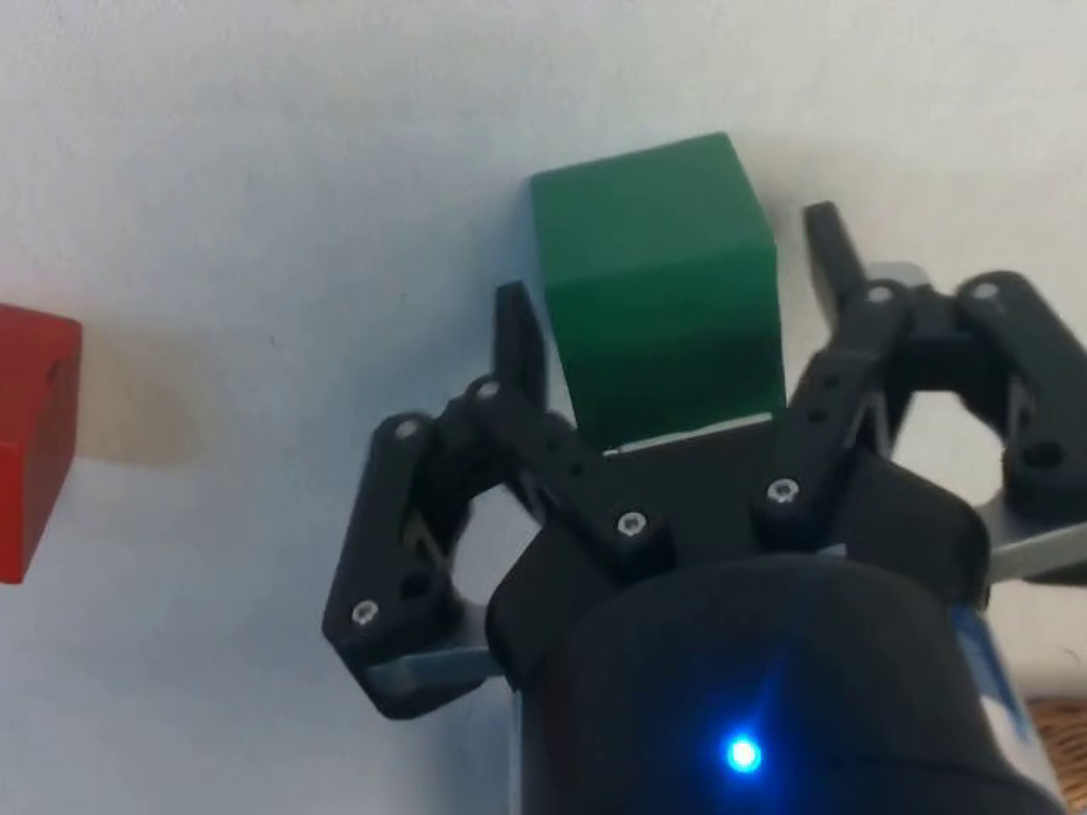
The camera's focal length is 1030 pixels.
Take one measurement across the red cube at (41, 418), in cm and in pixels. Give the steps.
True span ≈ 5.8 cm
Endpoints: (41, 313), (41, 537)
Span in pixels = 537 - 313 = 224 px
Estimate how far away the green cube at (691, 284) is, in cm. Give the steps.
True span ≈ 4.6 cm
Endpoints: (548, 315), (774, 267)
Span in pixels = √((774 - 548)² + (315 - 267)²) = 231 px
Distance = focal length × true span / span in pixels = 1030 × 4.6 / 231 = 20.5 cm
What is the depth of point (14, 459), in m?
0.23
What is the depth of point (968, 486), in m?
0.33
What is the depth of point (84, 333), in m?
0.27
